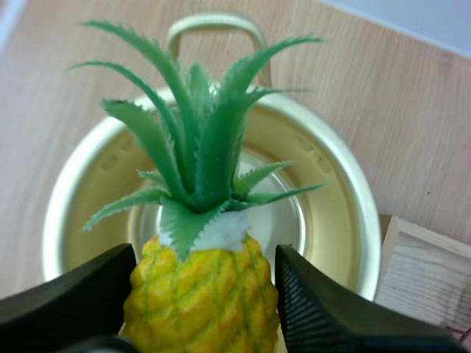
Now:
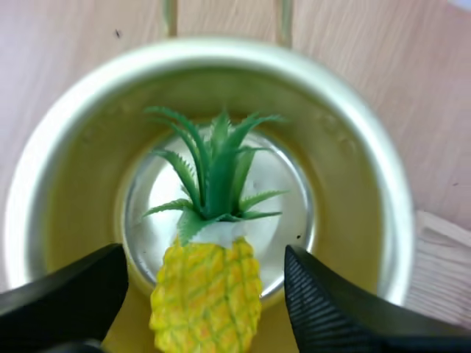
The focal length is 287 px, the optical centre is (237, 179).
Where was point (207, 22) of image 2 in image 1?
[203, 59]
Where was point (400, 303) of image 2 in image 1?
[373, 298]
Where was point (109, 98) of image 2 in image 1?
[123, 132]
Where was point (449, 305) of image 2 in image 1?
[428, 302]
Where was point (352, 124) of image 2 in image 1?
[324, 146]
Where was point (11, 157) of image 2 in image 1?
[33, 183]
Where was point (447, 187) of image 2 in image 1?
[422, 196]
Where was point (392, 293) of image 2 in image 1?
[366, 288]
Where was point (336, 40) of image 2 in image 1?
[316, 70]
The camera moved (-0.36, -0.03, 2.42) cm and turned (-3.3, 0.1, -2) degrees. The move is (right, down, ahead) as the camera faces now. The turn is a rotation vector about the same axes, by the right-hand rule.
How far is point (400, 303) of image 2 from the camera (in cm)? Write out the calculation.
In image 1: (373, 298)
Lens distortion: small
With the camera's turn undone = (373, 298) rotated by (3.3, -0.1, 2) degrees = (366, 283)
Disparity in x = 366 - 400 = -34 px
Pixels from centre = 366 - 237 = 129 px
Depth = (focal length × move right - pixels from centre × move ahead) / disparity = (287 × (-0.36) - 129 × 2.42) / (-34) = (-103.32 - 312.18) / (-34) = -415.5 / (-34) = 12.2 cm
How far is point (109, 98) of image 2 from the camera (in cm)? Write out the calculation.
In image 1: (123, 132)
Lens distortion: small
With the camera's turn undone = (123, 132) rotated by (3.3, -0.1, 2) degrees = (123, 111)
Disparity in x = 123 - 109 = 14 px
Pixels from centre = 123 - 237 = -114 px
Depth = (focal length × move right - pixels from centre × move ahead) / disparity = (287 × (-0.36) - (-114) × 2.42) / 14 = (-103.32 - (-275.88)) / 14 = 172.56 / 14 = 12.3 cm
